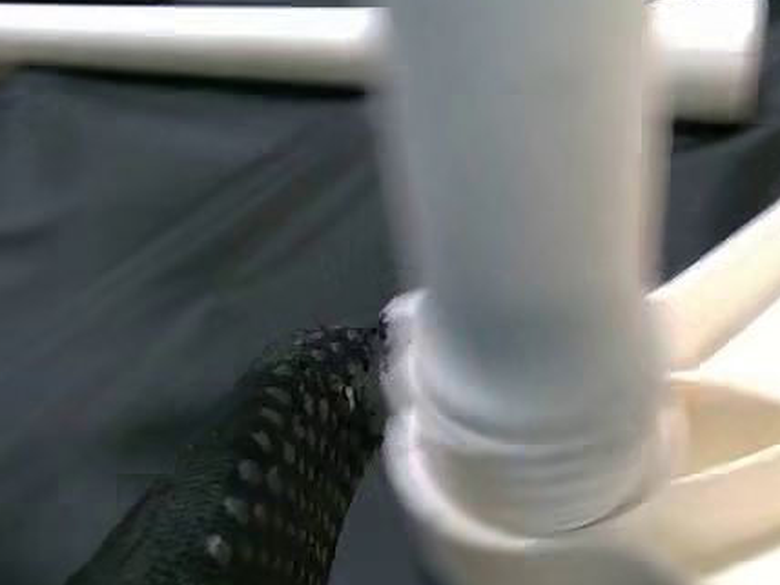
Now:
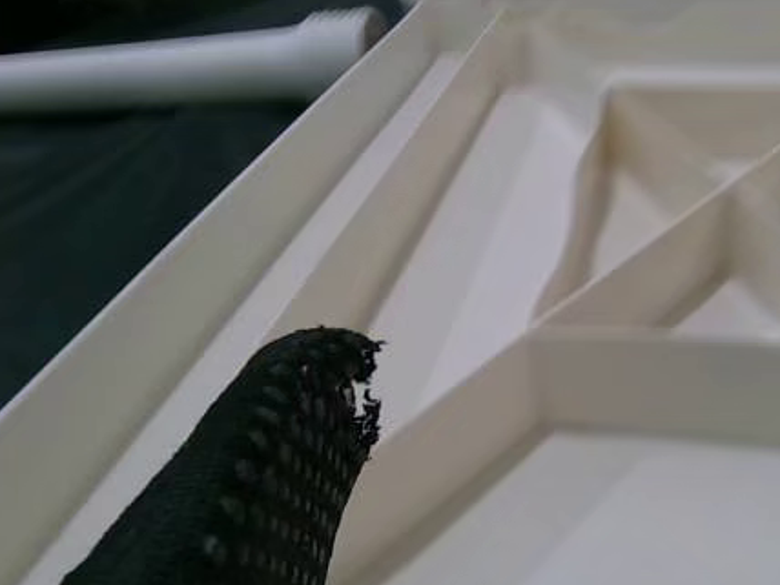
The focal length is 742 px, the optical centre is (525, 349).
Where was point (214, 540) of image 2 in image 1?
on the gripper
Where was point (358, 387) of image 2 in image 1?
on the gripper
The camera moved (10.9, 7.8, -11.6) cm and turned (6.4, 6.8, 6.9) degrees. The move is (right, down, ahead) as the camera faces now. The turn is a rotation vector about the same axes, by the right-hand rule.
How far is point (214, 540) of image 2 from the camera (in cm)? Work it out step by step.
Same point in image 1: it moves with the camera, so can't triangulate
Depth by eye ≈ 6.1 cm
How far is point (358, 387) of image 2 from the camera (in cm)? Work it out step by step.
Same point in image 1: it moves with the camera, so can't triangulate
Depth by eye ≈ 9.3 cm
